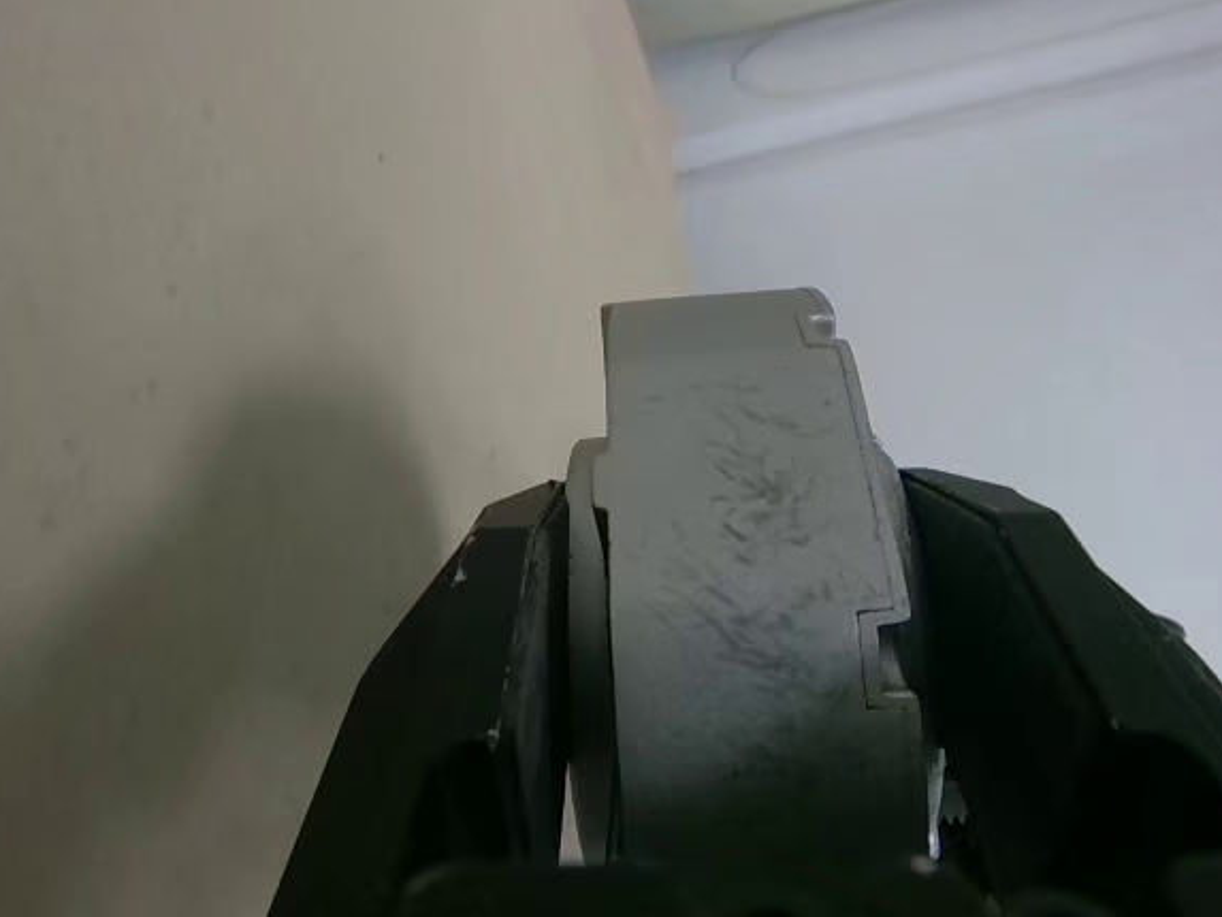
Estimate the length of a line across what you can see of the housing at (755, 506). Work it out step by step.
Real size ≈ 5.9 cm
Endpoints: (745, 295), (772, 851)
Size in the image = √((772 − 745)² + (851 − 295)²) = 557 px
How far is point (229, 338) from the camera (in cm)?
13.0
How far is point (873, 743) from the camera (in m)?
0.073
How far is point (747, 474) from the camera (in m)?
0.084
